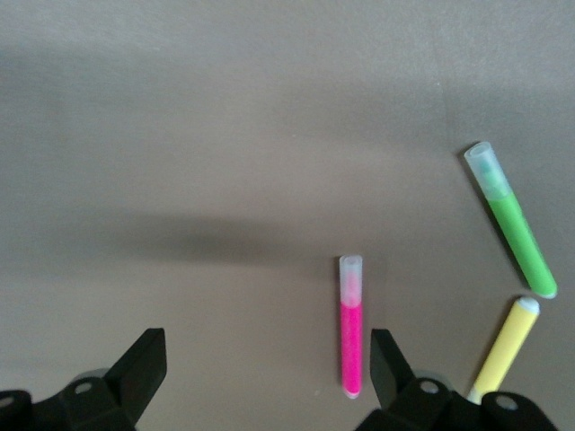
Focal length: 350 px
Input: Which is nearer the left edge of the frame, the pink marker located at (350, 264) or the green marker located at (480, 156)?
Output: the pink marker
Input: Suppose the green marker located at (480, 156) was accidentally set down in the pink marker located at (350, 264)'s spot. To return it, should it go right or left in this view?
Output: right
